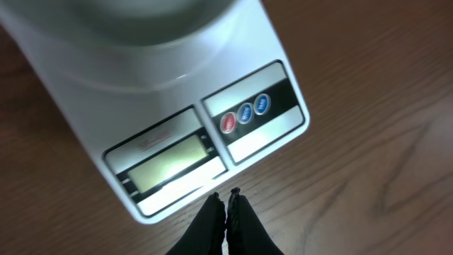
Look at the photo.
(1) Is the arm lined up on the display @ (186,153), give or take 0.05 m?
Solution: Yes
(2) Are the gripper and the scale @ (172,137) aligned to within 0.02 m?
Solution: No
(3) For this image, determine the depth of the scale.
Solution: About 0.157 m
(4) Quick one: lateral offset from the jaws to the button @ (245,110)?
Solution: Right: 0.014 m
